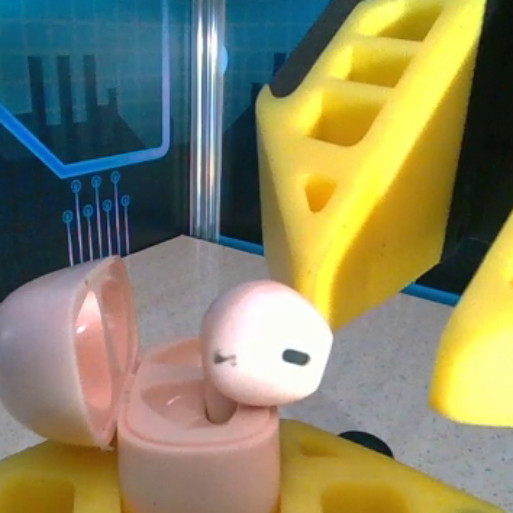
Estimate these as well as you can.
Suppose the picture is spun 180°: on which side of the lid does the seated earbud at (268, 341) land, left or right? Left.
When the wrist drifts left in the image from above the seated earbud at (268, 341), is it going toward or away from the lid? Toward.
